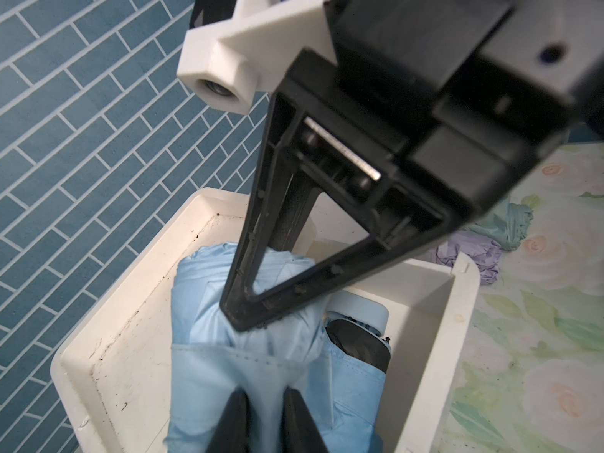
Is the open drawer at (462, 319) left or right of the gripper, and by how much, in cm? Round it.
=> Right: 13 centimeters
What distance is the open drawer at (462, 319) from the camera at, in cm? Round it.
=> 16 centimeters
